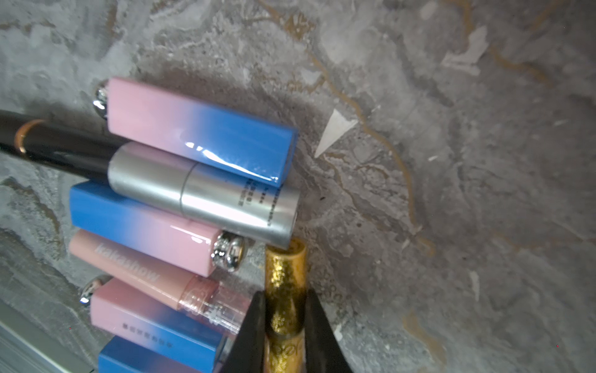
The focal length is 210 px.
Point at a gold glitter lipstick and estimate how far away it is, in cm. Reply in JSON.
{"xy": [285, 268], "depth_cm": 8.1}
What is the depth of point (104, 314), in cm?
10.7
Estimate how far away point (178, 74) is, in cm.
8.9
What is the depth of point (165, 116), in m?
0.07
